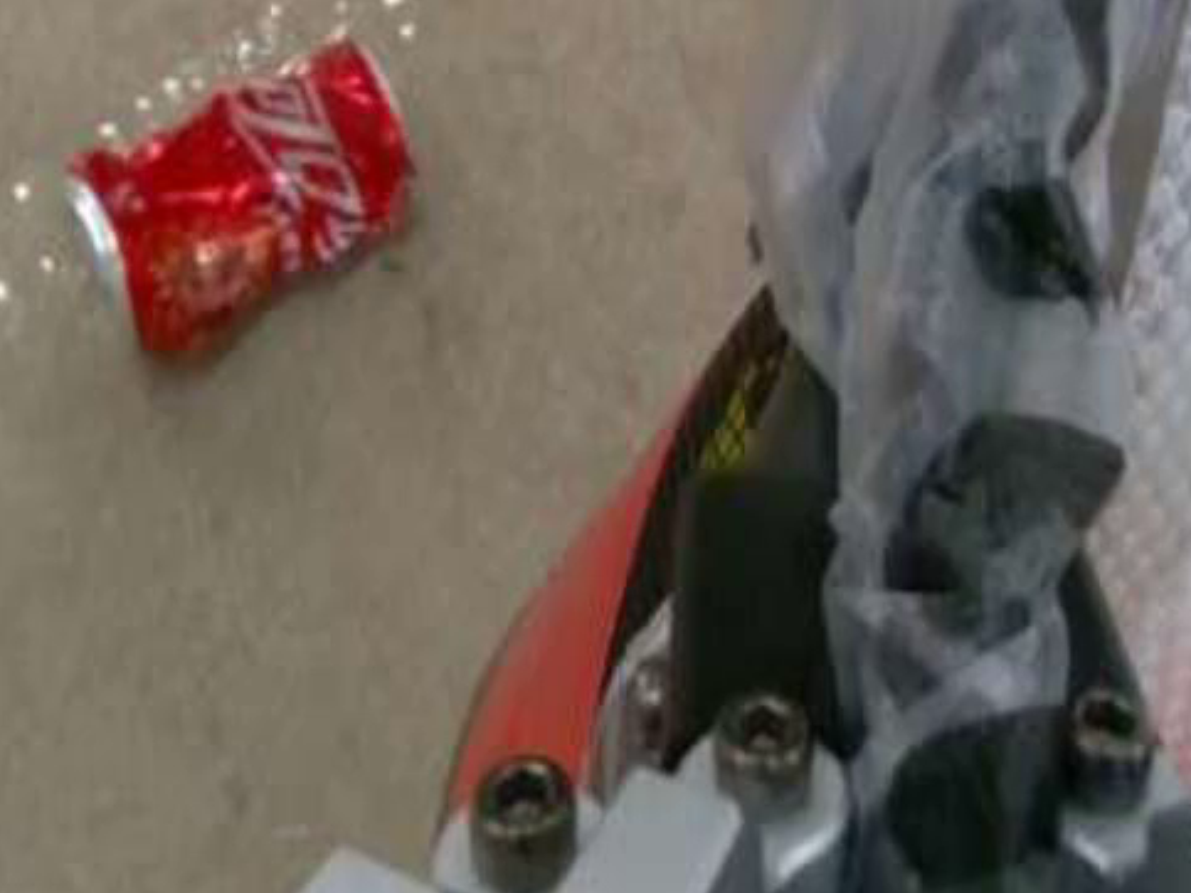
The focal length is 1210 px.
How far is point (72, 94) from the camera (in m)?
0.496
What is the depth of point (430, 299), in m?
0.522
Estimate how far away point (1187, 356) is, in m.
0.133
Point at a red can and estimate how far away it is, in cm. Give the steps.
Pixel: (237, 198)
Endpoints: (104, 271), (405, 128)
Size in the image = sqrt((405 - 104)^2 + (271 - 128)^2) = 333 px
Real size: about 12.0 cm
Depth = focal length * real size / size in the image = 1210 * 12.0 / 333 = 43.6 cm
